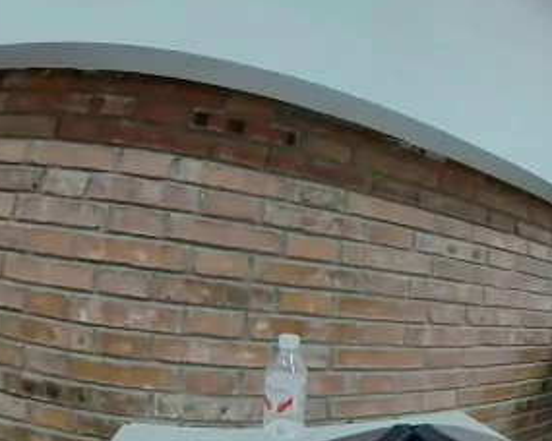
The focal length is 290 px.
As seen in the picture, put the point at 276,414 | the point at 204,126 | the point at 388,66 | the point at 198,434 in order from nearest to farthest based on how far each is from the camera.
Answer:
the point at 276,414 → the point at 198,434 → the point at 388,66 → the point at 204,126

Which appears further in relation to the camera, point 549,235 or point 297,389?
point 549,235

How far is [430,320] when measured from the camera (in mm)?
614

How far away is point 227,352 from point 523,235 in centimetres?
89.1

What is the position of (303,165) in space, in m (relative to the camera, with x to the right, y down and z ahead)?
(0.056, -0.122, 0.671)

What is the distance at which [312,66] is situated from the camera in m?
0.562

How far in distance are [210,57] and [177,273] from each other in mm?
402

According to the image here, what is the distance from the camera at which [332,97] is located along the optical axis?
1.923 ft

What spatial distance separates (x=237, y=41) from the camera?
1.838 feet

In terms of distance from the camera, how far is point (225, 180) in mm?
655

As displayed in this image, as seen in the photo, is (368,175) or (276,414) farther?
(368,175)

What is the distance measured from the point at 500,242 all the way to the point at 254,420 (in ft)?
2.631

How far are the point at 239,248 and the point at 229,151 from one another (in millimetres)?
205

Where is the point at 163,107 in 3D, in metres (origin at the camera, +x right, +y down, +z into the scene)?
(-0.251, -0.244, 0.679)

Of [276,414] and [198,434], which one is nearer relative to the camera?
[276,414]

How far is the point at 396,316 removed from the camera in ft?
2.011

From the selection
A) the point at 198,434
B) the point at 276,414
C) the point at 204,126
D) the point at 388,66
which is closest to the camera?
the point at 276,414

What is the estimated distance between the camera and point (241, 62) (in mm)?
552

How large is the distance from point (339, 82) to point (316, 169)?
19.2 cm

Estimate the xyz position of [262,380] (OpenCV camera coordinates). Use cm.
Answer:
(-4.7, 32.3, 57.4)

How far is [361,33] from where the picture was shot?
58.9 cm

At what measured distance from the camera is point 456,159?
65.3 centimetres

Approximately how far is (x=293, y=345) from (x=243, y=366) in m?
0.185
